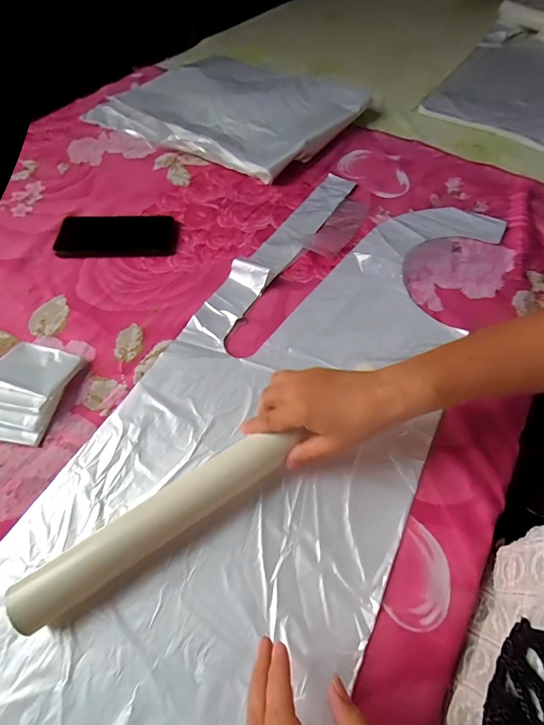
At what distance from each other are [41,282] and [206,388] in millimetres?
278

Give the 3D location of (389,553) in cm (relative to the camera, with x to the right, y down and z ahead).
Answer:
(10.3, 16.7, 31.0)

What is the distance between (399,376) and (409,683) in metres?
0.230

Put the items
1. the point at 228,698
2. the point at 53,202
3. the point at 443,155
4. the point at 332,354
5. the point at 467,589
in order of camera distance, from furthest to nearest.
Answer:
the point at 443,155
the point at 53,202
the point at 332,354
the point at 467,589
the point at 228,698

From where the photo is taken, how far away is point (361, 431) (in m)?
0.283

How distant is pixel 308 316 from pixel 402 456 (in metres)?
0.193

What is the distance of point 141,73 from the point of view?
766 mm

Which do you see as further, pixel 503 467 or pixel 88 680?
pixel 503 467

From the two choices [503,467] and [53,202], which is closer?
[503,467]

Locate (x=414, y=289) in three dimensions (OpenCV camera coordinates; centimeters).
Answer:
(18.9, -9.6, 47.0)

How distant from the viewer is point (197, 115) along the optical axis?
66.0 cm

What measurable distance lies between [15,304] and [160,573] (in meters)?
0.372

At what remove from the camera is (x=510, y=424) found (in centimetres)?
36.5

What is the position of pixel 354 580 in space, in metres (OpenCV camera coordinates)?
(0.069, 0.183, 0.298)

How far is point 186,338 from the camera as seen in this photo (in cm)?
42.4

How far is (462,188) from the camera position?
57.8cm

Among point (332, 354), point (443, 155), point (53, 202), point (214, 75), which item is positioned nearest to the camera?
point (332, 354)

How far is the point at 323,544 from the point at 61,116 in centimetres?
84.4

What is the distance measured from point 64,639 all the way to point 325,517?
0.228 meters

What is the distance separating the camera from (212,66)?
74.7cm

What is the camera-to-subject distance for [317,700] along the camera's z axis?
0.259m

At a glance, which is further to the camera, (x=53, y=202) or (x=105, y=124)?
(x=105, y=124)

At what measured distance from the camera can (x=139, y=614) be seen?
284mm
